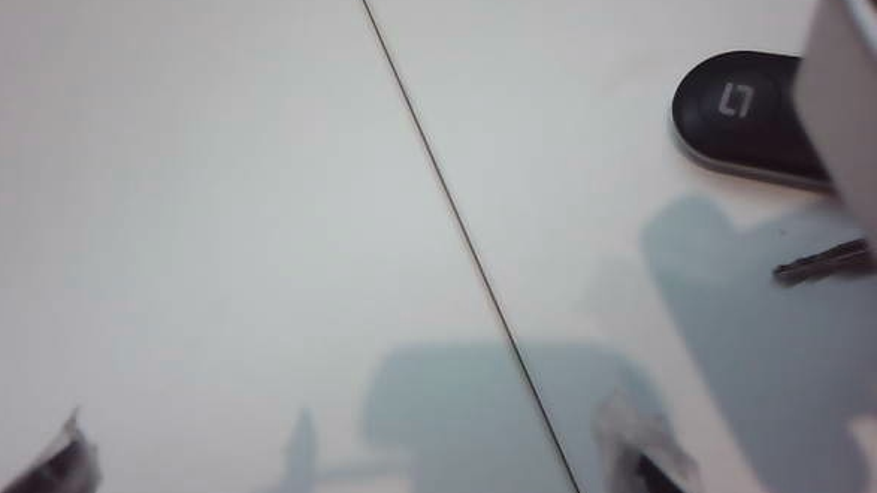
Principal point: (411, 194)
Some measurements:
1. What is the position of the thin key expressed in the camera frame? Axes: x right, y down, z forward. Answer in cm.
11.5, 1.6, 17.8
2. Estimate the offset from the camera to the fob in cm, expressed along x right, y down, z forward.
9.0, -1.9, 18.8
